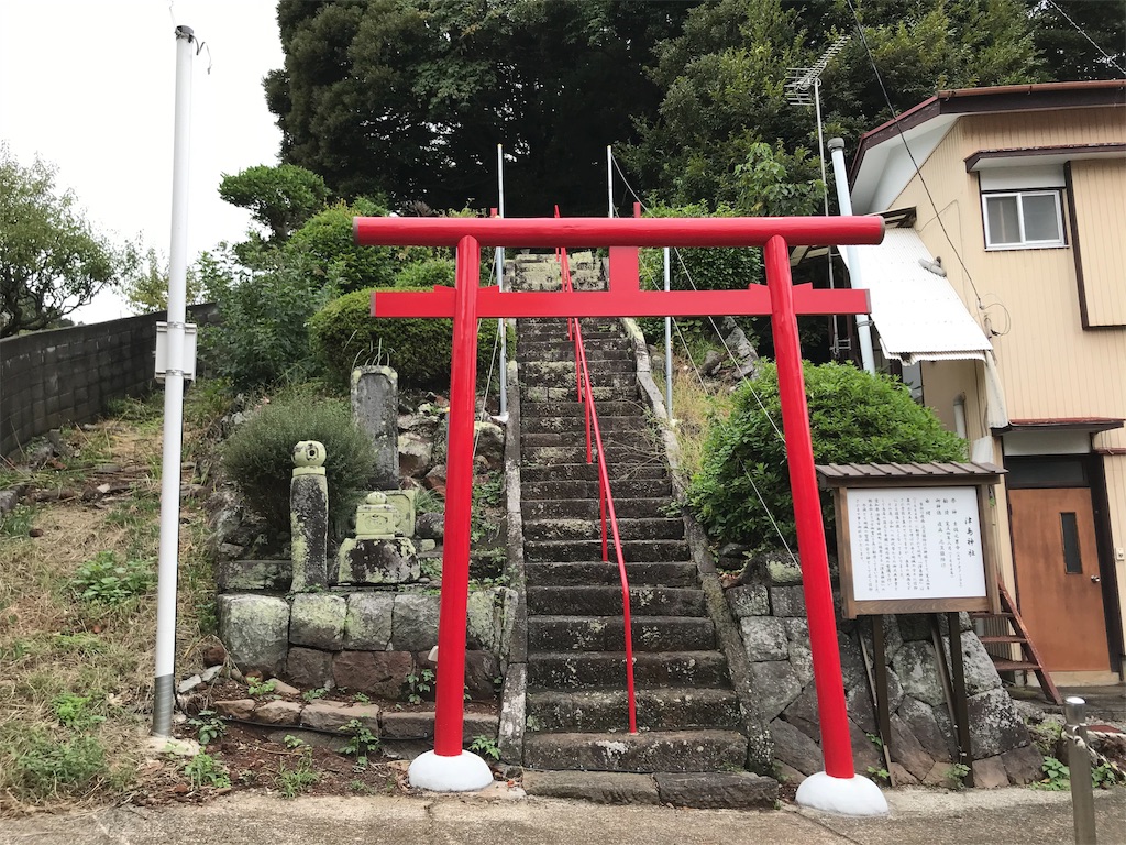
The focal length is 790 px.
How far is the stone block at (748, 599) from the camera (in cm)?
591.4
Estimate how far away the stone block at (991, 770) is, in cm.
532.8
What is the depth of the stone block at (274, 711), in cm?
538.7
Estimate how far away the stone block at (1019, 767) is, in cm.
538.3
